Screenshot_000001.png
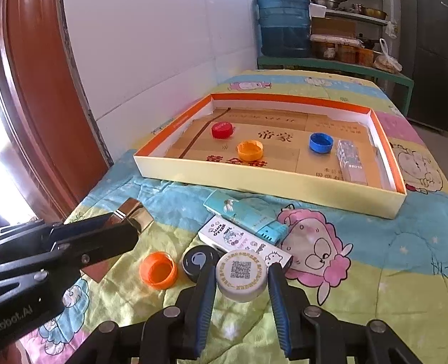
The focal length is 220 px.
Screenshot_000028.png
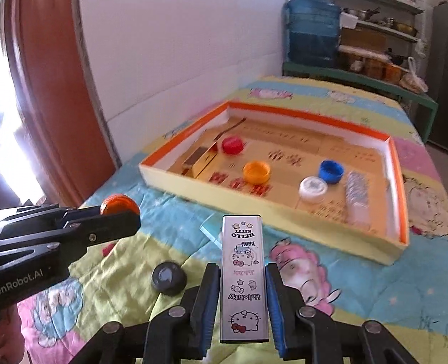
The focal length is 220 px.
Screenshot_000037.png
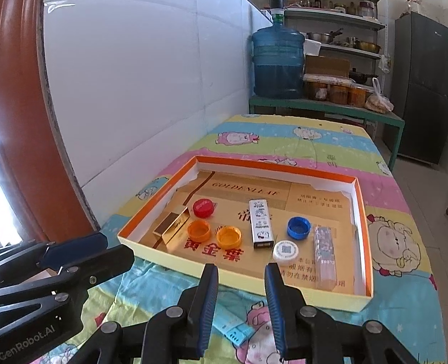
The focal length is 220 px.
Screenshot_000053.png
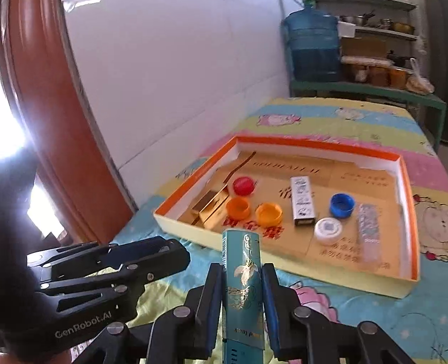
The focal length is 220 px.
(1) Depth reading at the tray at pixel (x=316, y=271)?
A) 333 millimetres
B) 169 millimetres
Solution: B
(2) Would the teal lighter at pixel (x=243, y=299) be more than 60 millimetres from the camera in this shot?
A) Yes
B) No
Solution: A
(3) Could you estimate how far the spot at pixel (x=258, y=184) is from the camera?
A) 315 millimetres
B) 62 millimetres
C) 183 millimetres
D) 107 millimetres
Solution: A
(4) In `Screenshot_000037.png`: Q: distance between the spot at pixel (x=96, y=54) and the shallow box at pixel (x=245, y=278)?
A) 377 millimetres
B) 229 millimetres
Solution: A
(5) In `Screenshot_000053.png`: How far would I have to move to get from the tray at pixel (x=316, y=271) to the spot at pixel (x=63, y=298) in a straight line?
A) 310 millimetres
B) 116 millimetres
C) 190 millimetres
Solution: C
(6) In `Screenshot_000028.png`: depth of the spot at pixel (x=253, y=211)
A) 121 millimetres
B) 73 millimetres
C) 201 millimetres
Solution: C
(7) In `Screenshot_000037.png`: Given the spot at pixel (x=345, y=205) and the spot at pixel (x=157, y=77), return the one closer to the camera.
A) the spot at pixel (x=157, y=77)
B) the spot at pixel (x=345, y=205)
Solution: B
